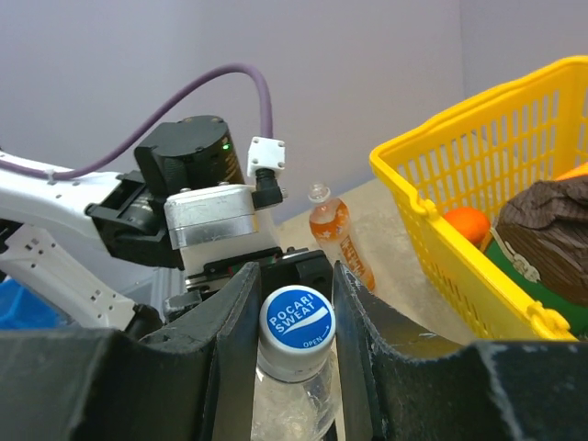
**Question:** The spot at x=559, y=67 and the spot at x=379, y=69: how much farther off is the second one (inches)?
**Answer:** 10.5 inches

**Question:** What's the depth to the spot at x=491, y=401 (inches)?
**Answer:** 1.2 inches

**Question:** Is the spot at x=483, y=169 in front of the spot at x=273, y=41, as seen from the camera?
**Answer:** yes

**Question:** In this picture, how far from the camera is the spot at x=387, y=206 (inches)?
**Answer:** 29.7 inches

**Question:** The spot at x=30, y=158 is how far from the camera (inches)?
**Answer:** 26.0 inches

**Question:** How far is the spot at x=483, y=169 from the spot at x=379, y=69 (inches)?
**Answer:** 13.4 inches

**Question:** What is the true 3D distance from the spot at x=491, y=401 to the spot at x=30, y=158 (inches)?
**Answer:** 32.5 inches

